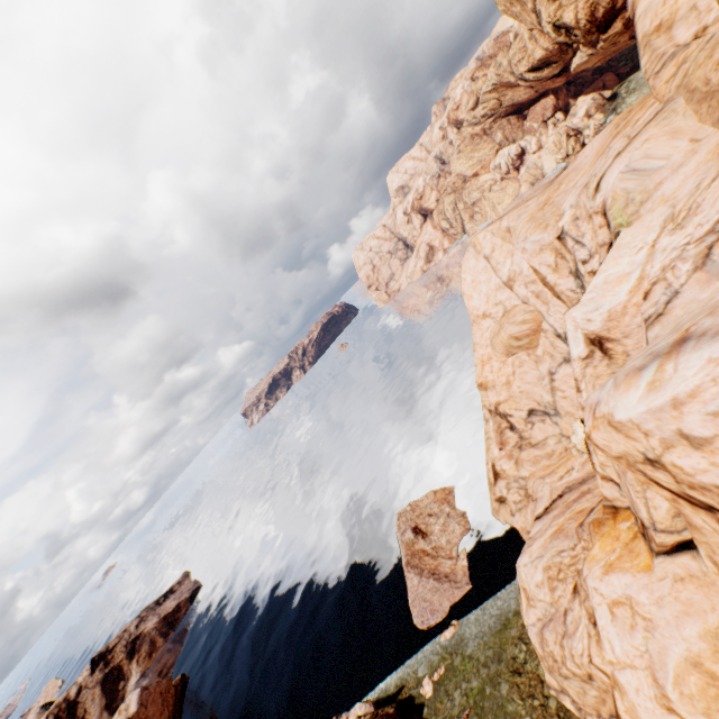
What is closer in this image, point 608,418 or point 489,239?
point 608,418

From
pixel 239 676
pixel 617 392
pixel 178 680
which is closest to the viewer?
pixel 617 392

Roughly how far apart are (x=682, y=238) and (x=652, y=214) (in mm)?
2538

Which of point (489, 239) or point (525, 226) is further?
point (489, 239)

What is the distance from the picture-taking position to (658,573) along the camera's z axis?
1274 cm

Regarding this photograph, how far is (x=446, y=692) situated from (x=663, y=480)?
25915 mm

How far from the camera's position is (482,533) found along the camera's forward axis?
33.6 m

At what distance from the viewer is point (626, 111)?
62.8 ft

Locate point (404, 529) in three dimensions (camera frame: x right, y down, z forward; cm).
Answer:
(500, 1872, 3953)

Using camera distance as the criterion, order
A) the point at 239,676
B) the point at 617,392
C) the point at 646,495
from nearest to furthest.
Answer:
the point at 617,392 → the point at 646,495 → the point at 239,676

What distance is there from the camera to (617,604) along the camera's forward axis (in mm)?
13898

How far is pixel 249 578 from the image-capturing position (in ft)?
218

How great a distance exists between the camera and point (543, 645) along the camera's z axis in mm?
18688

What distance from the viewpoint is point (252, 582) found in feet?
212

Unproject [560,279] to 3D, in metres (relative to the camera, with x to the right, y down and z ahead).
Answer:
(11.80, -4.73, 21.16)

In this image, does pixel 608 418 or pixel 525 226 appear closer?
pixel 608 418

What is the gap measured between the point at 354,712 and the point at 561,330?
3155 cm

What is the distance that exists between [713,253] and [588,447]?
10.3 m

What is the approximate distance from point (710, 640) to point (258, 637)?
55242 mm

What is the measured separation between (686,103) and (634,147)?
75.9 inches

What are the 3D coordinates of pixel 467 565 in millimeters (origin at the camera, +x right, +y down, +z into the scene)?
(9744, 18529, 32312)

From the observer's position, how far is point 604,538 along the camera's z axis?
1619 centimetres

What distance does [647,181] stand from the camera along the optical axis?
14.3 metres
